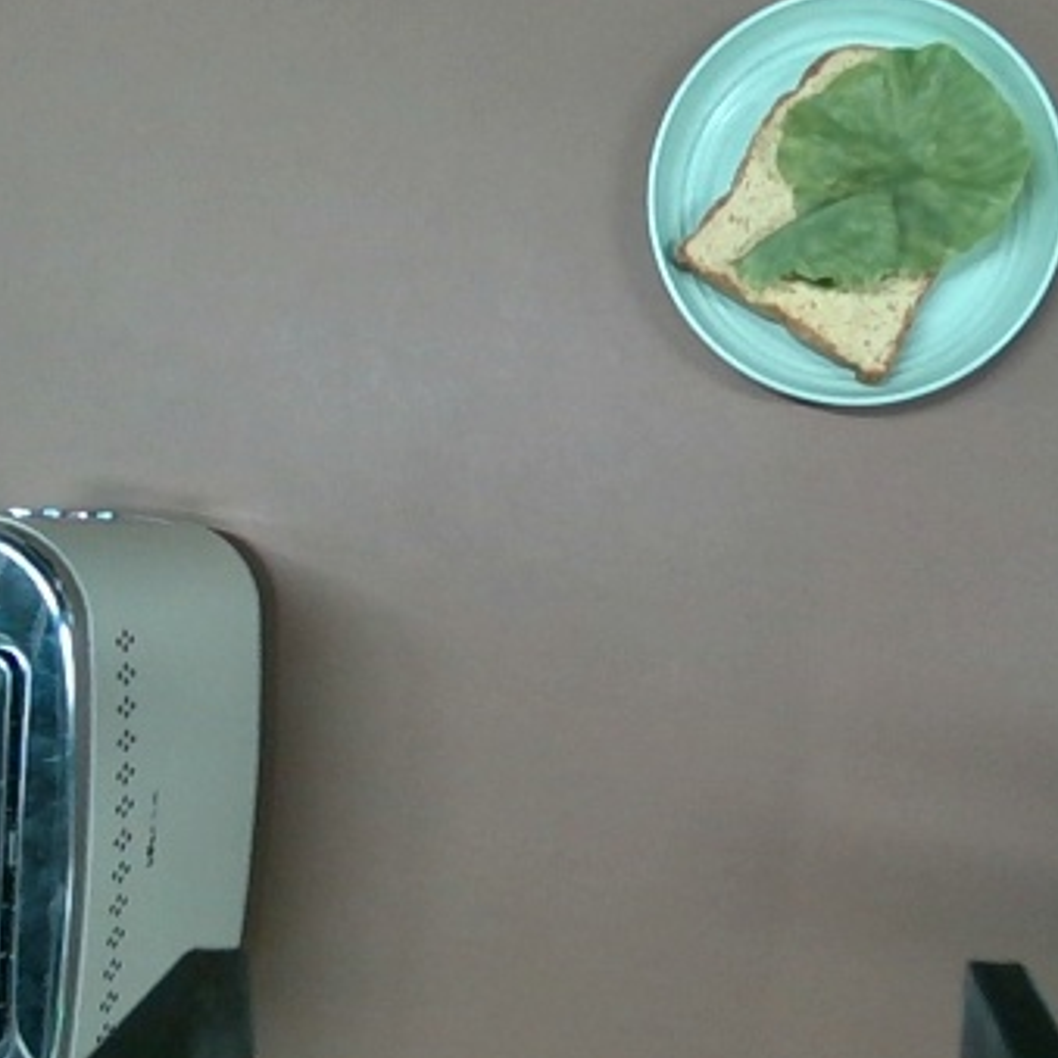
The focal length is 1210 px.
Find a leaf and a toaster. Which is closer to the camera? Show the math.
Leaf: pixel (906, 157), depth ~ 56.1 cm
Toaster: pixel (45, 666), depth ~ 44.9 cm
Depths: 44.9 < 56.1
Answer: toaster
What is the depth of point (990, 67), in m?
0.57
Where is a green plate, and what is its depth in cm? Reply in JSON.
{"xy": [990, 291], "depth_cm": 57.9}
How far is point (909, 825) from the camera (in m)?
0.59
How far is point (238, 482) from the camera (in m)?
0.61
